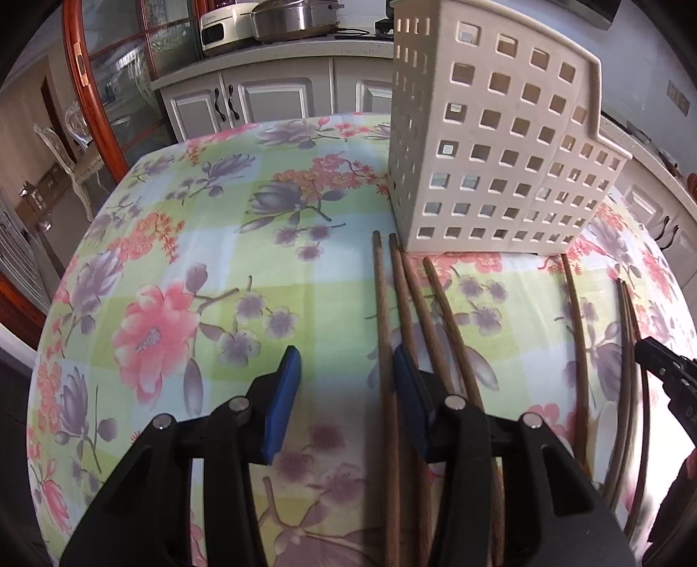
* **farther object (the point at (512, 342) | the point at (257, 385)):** the point at (512, 342)
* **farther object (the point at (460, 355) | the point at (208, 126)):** the point at (208, 126)
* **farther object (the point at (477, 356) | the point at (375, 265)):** the point at (375, 265)
